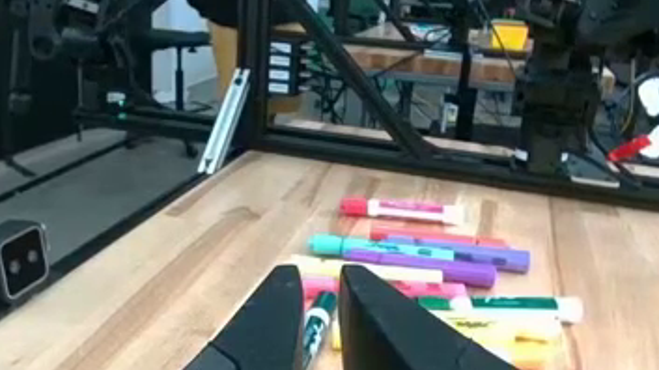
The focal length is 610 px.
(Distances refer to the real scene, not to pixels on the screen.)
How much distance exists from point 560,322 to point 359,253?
161mm

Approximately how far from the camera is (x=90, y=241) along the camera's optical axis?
0.514 m

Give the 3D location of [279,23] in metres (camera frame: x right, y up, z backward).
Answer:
(-0.065, 0.202, -0.764)

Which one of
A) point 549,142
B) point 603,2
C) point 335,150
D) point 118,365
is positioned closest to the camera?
point 118,365

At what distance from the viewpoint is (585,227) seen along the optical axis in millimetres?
631

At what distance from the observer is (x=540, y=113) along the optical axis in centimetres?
71.1

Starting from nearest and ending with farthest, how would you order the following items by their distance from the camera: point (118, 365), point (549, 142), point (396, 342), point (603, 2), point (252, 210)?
point (396, 342)
point (118, 365)
point (603, 2)
point (252, 210)
point (549, 142)

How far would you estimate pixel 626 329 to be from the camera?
1.472ft

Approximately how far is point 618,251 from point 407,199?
0.207m

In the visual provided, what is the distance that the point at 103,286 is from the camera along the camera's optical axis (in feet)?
1.453

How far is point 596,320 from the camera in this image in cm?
45.9

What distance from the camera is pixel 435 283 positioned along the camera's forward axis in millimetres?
484

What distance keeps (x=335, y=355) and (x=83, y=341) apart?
16.3 cm

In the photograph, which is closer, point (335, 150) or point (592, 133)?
point (592, 133)

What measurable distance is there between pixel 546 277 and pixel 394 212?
15.6cm

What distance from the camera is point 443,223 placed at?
61.3 cm

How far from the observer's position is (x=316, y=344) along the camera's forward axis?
1.285 ft

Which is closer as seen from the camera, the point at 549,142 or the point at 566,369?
the point at 566,369

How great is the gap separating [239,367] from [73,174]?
9.832 feet

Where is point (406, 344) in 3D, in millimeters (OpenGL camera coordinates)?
(10, -20, -79)

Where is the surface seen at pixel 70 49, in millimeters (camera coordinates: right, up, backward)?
(-309, 161, -700)

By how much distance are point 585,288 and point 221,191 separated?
365 millimetres

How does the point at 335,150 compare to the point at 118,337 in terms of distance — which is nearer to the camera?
the point at 118,337
